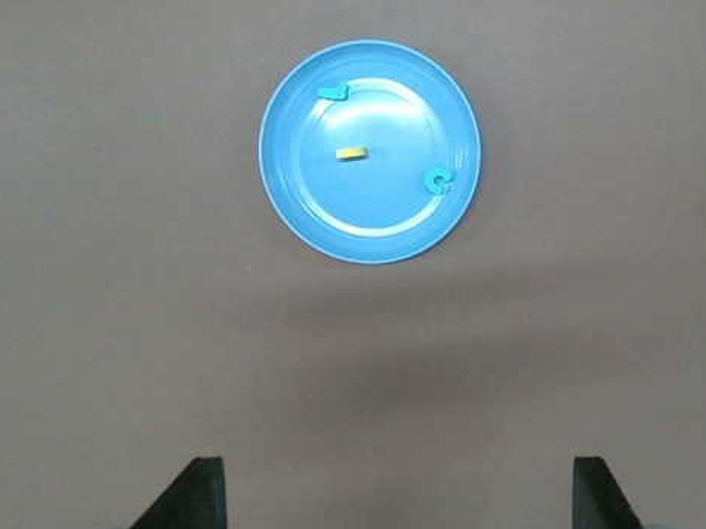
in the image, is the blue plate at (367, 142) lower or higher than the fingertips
Higher.
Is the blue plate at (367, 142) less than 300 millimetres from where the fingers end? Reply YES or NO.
NO.
